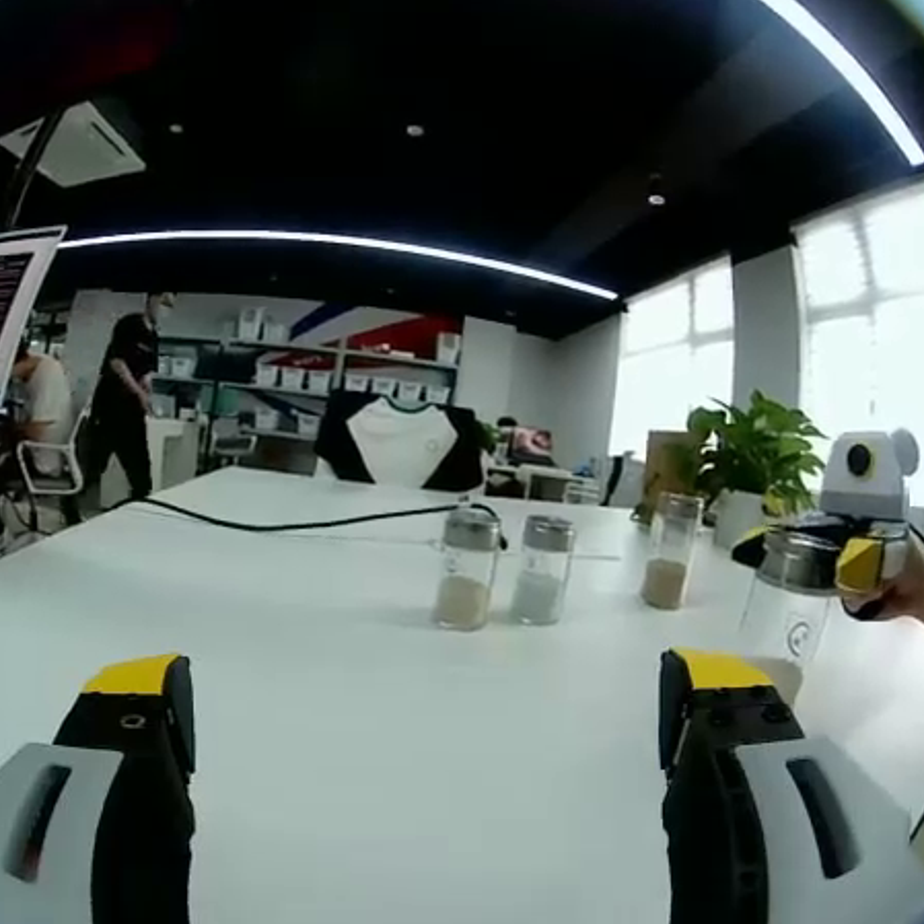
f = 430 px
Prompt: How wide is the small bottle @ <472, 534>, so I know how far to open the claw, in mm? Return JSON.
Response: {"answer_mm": 40}

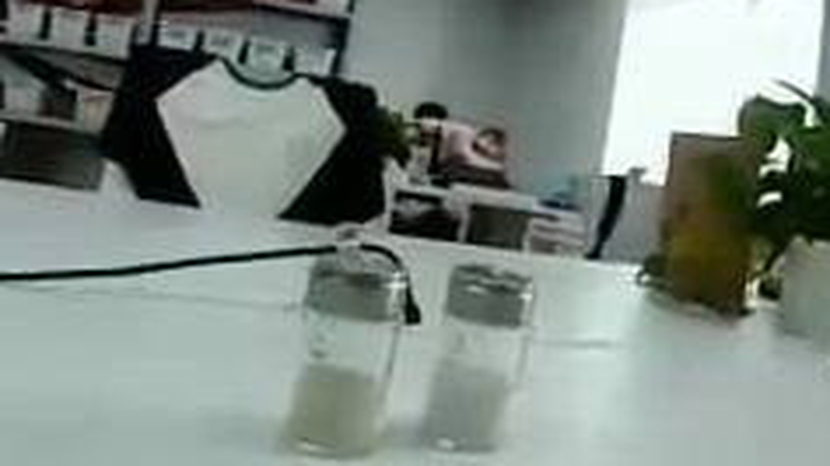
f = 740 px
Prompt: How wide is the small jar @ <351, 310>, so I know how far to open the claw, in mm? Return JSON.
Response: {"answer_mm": 40}

